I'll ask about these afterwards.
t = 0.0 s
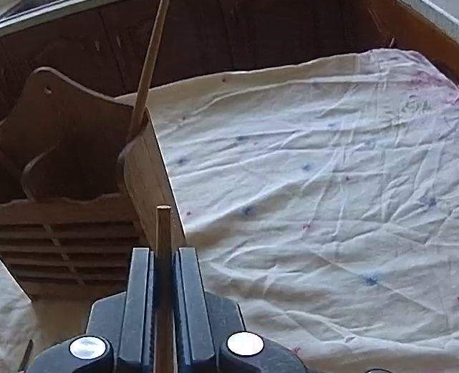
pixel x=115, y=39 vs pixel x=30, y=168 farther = pixel x=115, y=39
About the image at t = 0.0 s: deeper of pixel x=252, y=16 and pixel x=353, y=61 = pixel x=252, y=16
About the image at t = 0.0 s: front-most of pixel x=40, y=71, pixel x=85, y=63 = pixel x=40, y=71
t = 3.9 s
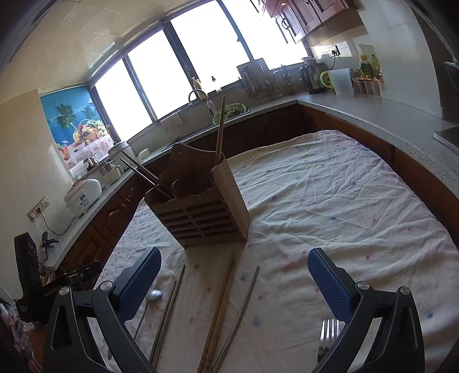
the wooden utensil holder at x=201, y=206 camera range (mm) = 269
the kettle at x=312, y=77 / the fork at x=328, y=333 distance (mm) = 1380
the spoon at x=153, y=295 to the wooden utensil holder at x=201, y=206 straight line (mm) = 190
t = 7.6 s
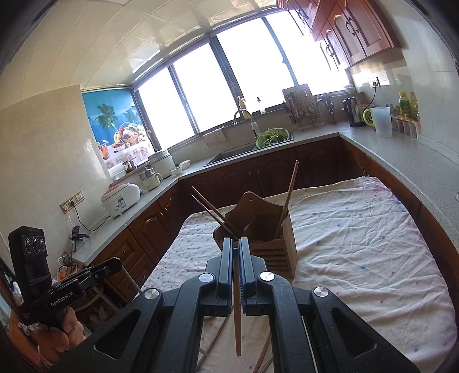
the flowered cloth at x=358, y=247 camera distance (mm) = 314
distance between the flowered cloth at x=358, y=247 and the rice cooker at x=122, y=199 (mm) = 1459
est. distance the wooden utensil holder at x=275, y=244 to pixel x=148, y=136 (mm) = 2458
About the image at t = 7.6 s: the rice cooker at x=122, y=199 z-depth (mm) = 1197
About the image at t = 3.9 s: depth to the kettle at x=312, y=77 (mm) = 961
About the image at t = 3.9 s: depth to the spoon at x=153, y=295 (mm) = 262
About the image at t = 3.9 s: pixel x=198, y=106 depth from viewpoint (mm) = 1592
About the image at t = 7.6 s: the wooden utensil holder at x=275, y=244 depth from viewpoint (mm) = 300
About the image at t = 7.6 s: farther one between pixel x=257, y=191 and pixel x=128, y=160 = pixel x=128, y=160
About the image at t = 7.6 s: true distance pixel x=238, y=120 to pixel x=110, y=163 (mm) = 1477
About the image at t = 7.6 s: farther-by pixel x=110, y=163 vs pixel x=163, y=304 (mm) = 1513
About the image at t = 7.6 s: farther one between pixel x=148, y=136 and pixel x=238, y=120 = pixel x=148, y=136
